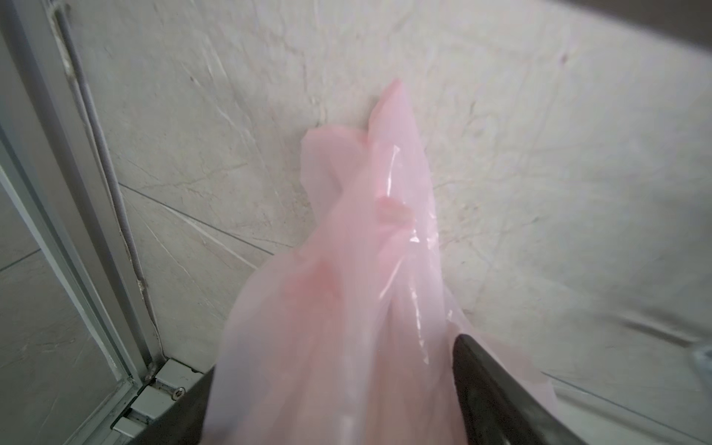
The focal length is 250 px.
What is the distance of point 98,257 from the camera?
207 mm

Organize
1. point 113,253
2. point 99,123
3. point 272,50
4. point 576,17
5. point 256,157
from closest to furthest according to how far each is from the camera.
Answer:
point 576,17 → point 272,50 → point 256,157 → point 99,123 → point 113,253

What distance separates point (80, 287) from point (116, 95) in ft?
0.557

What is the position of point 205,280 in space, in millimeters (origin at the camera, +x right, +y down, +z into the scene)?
(-131, 56, 217)

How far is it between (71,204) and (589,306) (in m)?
0.333

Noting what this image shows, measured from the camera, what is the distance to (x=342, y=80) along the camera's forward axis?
10.8cm

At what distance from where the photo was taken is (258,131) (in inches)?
5.22

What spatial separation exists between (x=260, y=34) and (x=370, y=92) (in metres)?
0.054

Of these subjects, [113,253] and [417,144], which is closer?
[417,144]

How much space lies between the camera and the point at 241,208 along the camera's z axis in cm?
16.4

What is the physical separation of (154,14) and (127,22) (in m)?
0.019

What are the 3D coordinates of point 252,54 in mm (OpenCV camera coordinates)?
(-48, -67, 114)

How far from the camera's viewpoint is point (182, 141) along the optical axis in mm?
150

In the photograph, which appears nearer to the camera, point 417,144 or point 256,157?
point 417,144

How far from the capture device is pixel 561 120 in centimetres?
9.6

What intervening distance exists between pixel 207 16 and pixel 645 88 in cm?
17.4

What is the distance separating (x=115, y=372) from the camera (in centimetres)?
28.9

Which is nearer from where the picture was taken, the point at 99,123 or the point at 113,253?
the point at 99,123

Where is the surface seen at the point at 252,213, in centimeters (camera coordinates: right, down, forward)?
(-6.8, 0.1, 16.3)

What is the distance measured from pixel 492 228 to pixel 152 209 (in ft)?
0.765

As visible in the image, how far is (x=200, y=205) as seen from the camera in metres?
0.174

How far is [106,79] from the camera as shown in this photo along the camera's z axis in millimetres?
144

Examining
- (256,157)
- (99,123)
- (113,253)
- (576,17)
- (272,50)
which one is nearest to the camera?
(576,17)
